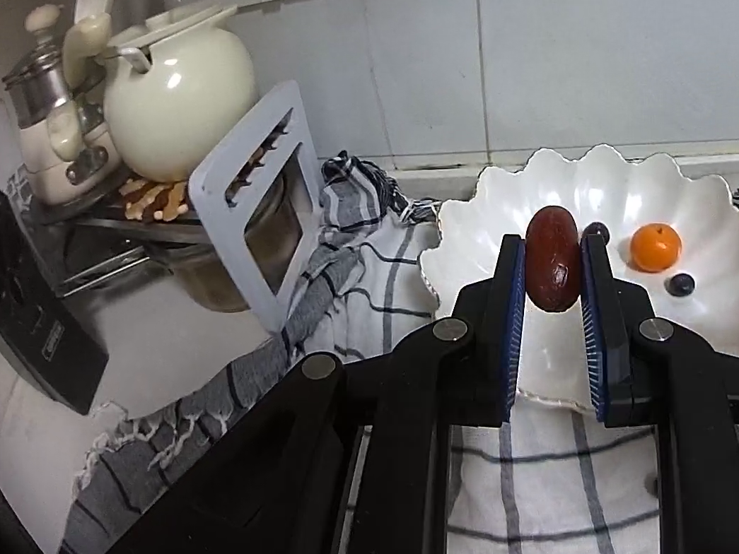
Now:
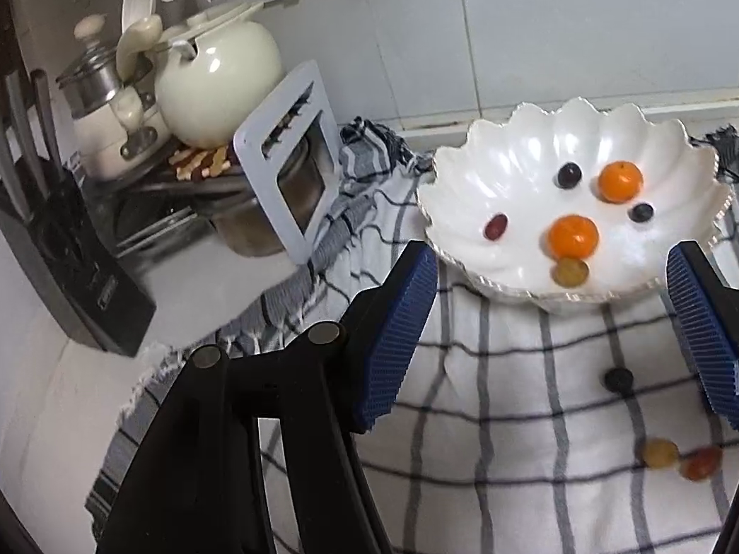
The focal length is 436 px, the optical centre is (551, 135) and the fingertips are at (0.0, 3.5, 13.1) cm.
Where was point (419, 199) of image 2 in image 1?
[416, 259]
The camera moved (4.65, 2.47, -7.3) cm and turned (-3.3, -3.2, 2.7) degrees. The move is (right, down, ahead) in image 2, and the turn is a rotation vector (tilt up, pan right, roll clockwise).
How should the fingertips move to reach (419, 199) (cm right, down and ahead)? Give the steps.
In image 1: (416, 259)
Lens distortion: too large to triangulate
Estimated depth ≈ 37.2 cm
Right of the camera ≈ -11.7 cm
Down from the camera ≈ 5.7 cm
Offset = (right, down, depth) − fingertips = (-11.7, 5.7, 37.2) − (0.0, 3.5, 13.1) = (-11.7, 2.2, 24.1) cm
Would closing now pinch that exact spot? no
